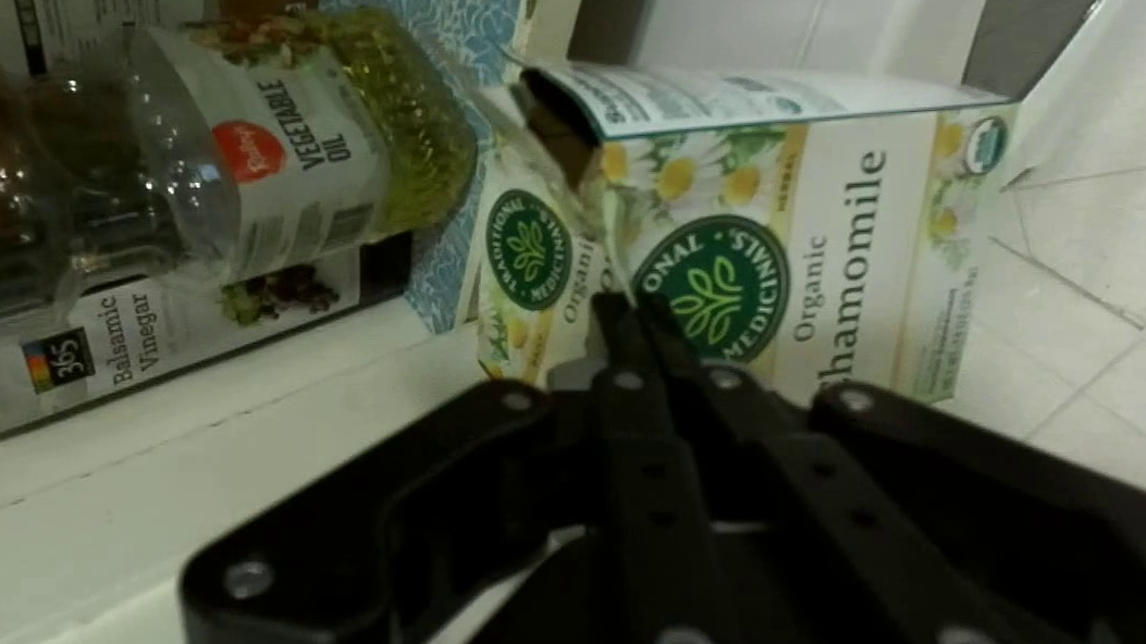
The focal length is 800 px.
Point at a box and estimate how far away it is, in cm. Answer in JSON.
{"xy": [771, 194], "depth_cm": 17.1}
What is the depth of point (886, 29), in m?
0.255
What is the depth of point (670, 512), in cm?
8.9
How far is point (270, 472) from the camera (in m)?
0.273
